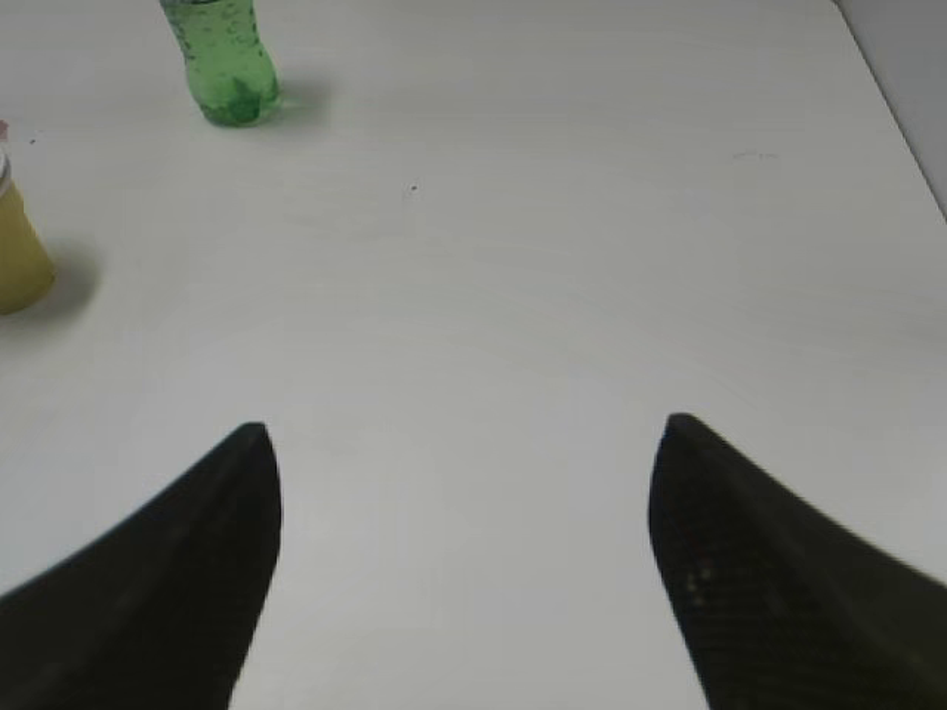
How far vertically does the green soda bottle sit from the gripper's forward line, in the gripper's own frame?
26 millimeters up
Align with the green soda bottle: left or right?
Left
Determine if the end effector, advanced 200 millimeters along its pointing direction, would still be short of the green soda bottle. True or false?
True
